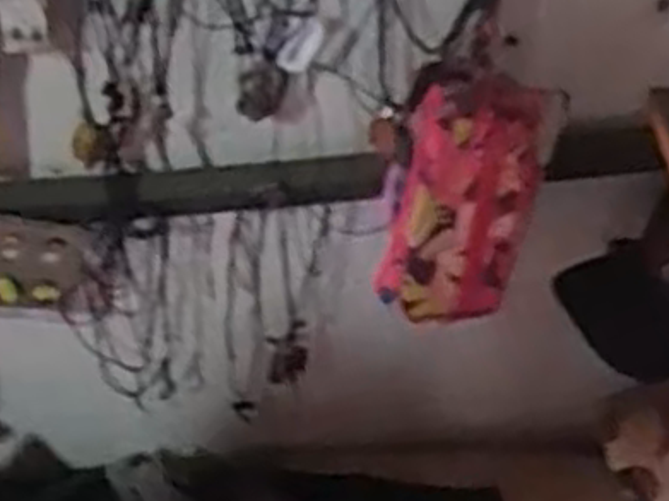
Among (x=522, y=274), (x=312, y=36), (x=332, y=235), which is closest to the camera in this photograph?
(x=312, y=36)

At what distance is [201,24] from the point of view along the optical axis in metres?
0.837

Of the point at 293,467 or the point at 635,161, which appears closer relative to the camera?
the point at 635,161

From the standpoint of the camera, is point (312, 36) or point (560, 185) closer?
point (312, 36)

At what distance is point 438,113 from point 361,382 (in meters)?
0.401

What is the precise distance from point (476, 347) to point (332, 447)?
0.640ft

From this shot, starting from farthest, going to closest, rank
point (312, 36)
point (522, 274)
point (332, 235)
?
point (522, 274)
point (332, 235)
point (312, 36)

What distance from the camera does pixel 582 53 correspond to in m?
0.972

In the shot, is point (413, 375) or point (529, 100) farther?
point (413, 375)

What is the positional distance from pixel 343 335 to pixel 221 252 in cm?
16.6

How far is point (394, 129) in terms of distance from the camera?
0.920 m

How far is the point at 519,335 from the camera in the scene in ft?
3.795

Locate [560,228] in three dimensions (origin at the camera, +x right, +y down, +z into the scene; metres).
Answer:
(0.203, -0.020, 1.072)

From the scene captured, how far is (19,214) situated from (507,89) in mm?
384

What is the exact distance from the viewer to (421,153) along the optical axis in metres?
0.877

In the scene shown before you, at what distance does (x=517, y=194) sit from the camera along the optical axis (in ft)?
2.911

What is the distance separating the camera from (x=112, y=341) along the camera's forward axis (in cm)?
105.1

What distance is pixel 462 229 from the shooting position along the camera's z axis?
0.913m

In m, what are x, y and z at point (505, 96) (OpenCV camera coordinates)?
(0.121, -0.109, 0.835)

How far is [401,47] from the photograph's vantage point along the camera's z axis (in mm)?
921

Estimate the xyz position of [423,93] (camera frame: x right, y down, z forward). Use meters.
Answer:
(0.067, -0.118, 0.884)

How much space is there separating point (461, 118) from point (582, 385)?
16.98 inches

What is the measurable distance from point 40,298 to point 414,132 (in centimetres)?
34.5
